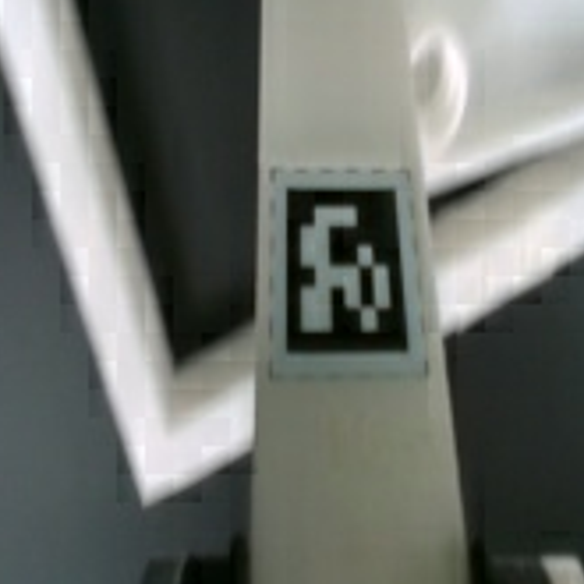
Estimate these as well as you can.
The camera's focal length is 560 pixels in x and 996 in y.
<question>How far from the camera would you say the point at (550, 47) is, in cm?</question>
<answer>28.1</answer>
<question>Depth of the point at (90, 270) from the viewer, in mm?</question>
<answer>267</answer>
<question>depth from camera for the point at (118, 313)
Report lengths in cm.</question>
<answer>27.0</answer>
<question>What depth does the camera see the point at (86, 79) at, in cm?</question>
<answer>26.2</answer>
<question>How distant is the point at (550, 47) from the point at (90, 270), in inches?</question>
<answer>9.3</answer>
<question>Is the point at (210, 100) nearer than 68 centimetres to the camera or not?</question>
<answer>yep</answer>
